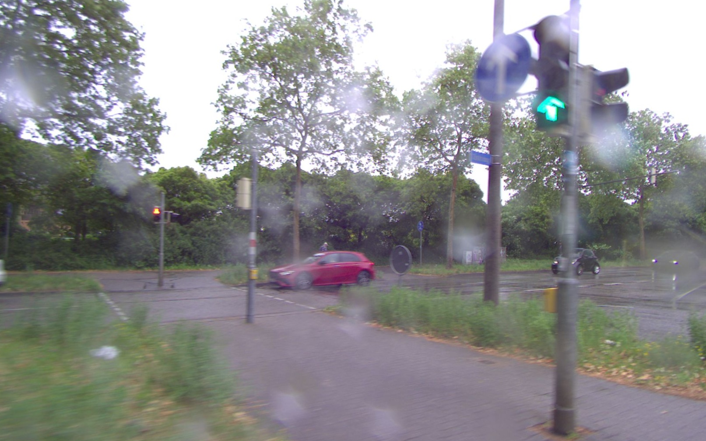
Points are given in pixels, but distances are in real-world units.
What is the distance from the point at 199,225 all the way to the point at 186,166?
3.80 meters

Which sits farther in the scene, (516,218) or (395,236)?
(516,218)

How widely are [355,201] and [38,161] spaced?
58.3 feet

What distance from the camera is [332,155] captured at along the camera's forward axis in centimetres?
2124

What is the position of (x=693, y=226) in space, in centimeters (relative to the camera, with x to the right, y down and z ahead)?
(3992, 77, 5194)

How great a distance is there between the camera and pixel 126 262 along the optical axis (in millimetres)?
21110

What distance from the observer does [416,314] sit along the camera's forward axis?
844cm

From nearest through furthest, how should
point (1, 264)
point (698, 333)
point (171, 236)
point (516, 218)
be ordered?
point (698, 333) < point (1, 264) < point (171, 236) < point (516, 218)

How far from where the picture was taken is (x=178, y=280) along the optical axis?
16773 mm

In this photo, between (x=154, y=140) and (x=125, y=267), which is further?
(x=125, y=267)

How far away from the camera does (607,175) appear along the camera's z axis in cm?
3434

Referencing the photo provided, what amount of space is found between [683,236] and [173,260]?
57.7 m

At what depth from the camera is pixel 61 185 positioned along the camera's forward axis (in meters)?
22.2

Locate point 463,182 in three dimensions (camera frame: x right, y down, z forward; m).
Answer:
(8.14, -2.68, 32.23)

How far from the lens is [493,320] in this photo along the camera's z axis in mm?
6958

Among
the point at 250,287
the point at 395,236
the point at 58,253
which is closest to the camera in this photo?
the point at 250,287

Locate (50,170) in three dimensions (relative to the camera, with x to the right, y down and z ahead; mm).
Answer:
(-13718, -2178, 19187)

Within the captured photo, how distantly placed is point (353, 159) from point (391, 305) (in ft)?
48.1

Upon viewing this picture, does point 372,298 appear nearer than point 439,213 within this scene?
Yes

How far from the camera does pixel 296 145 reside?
20.1m

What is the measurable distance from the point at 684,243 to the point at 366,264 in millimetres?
65547

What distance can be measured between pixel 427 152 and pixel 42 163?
69.8ft

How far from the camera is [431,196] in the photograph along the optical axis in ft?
103
